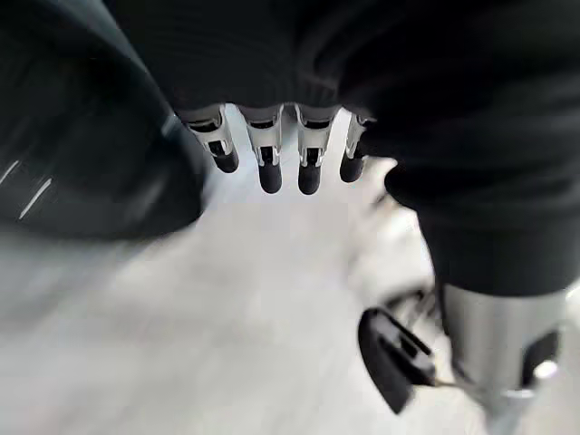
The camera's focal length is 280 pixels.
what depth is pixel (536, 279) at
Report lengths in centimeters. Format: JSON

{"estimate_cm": 6}

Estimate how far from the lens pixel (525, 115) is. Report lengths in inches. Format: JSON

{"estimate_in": 2}

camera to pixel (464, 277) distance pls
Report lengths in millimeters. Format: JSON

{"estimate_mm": 74}

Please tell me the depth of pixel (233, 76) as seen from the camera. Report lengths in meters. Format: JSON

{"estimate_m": 0.08}

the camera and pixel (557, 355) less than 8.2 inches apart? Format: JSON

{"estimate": true}

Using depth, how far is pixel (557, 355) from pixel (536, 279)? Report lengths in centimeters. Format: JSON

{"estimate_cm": 4}

